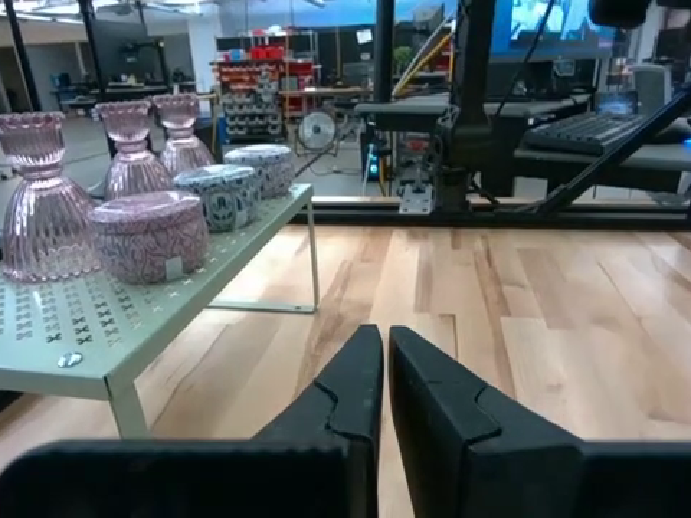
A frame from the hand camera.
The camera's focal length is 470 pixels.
what depth is the spot at (664, 144) at
Tell me briefly.
=> Maybe 91.8 cm.
Which is closer to the camera if you compare the spot at (546, 118) and the spot at (193, 301)? Answer in a sentence.
=> The closer one is the spot at (193, 301).
For this image, determine the depth of the spot at (546, 72). Tell me briefly.
=> Estimated at 117.9 cm.
Find the depth of the spot at (220, 216). Answer in a sentence.
=> The depth is 34.3 cm.
how far away is the spot at (514, 360) from the camera in this shot
Answer in a sentence.
=> The depth is 42.3 cm.
Tell me if the spot at (392, 274) is beyond 30 cm from the camera. Reply YES or NO.
=> YES
